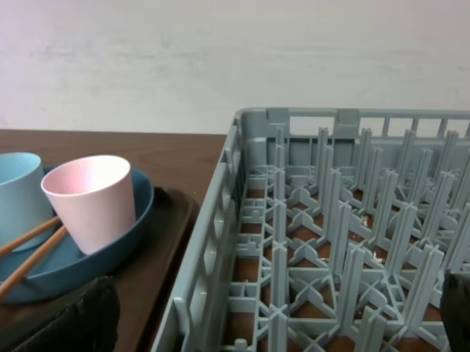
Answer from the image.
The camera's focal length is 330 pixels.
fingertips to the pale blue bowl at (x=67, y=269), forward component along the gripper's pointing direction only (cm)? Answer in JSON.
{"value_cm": 13.7}

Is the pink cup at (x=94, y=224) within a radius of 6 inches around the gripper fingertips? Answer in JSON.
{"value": false}

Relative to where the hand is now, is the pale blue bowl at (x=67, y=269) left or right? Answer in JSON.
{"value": "left"}

